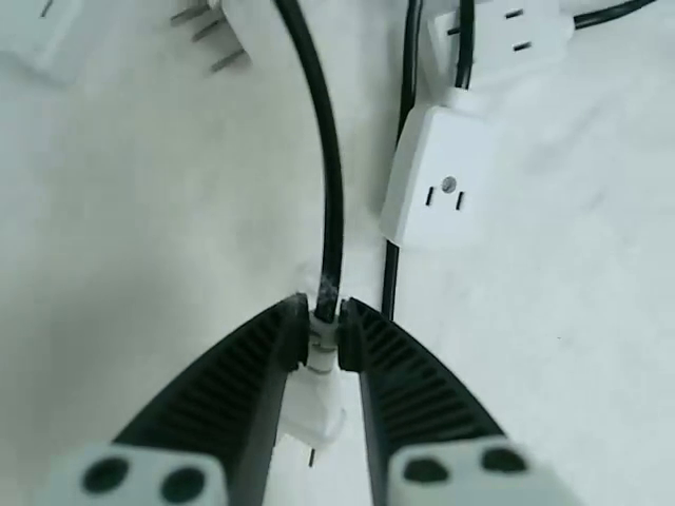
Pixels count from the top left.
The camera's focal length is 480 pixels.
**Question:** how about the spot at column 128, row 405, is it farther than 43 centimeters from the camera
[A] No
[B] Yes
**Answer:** A

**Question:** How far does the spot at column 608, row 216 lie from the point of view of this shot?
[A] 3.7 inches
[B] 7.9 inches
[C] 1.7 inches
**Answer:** B

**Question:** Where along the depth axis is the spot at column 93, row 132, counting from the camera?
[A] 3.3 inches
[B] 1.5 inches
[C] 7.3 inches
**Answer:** C

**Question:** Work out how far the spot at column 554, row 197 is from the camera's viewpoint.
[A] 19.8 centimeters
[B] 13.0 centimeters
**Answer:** A

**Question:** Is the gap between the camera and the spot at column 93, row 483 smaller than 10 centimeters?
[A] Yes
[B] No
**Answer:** A

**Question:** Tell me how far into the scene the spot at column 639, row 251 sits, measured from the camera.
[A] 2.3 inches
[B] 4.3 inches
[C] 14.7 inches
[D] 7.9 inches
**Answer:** D

